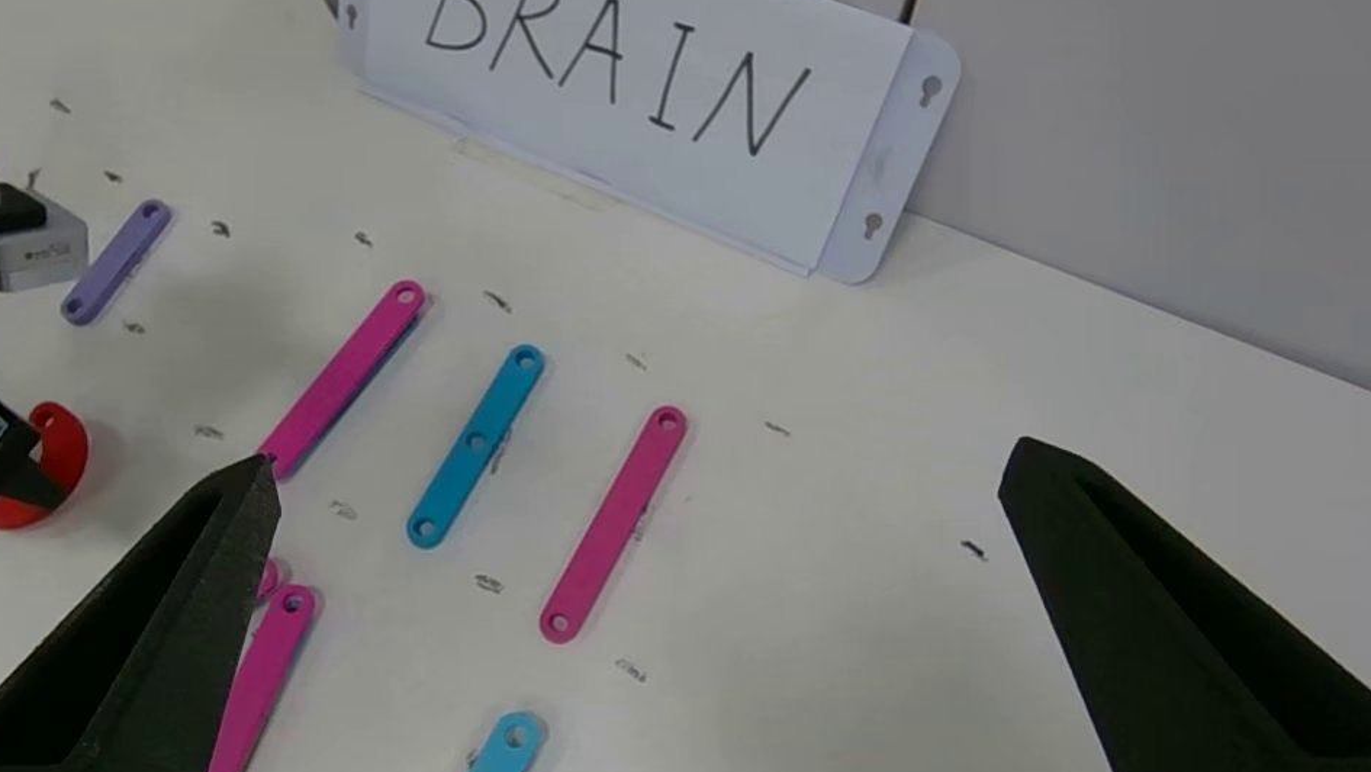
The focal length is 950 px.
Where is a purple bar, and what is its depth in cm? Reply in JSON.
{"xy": [118, 261], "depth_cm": 52.5}
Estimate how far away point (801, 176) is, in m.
0.468
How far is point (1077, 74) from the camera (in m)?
0.397
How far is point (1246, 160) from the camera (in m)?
0.390
